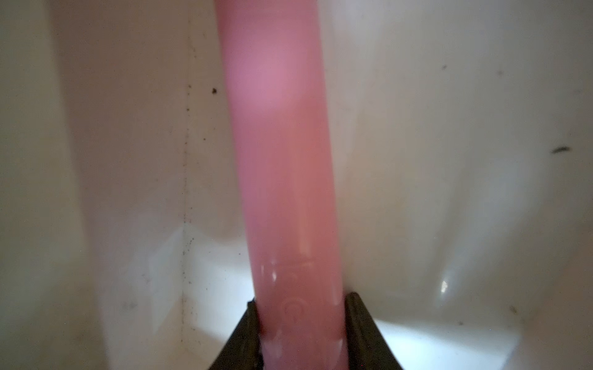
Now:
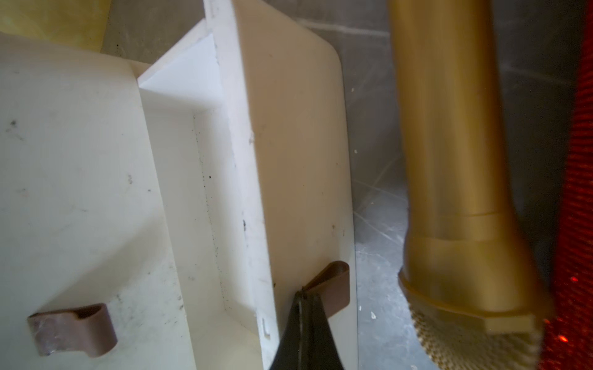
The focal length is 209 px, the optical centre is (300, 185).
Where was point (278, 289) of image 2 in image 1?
moved
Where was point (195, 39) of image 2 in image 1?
out of view
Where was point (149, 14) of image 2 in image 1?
out of view
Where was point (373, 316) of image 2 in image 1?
out of view
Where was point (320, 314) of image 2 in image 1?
on the gripper
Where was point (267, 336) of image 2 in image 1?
moved
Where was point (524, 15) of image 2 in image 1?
moved
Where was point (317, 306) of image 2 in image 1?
on the gripper
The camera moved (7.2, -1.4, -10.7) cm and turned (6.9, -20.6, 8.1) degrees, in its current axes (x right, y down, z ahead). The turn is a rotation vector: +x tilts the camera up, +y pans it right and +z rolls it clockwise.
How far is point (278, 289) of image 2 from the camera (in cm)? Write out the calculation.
In image 1: it moved, so can't triangulate
Depth by eye ≈ 8.2 cm
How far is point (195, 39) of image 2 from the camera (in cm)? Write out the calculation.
In image 1: out of view, so can't triangulate
Depth by eye ≈ 10.4 cm
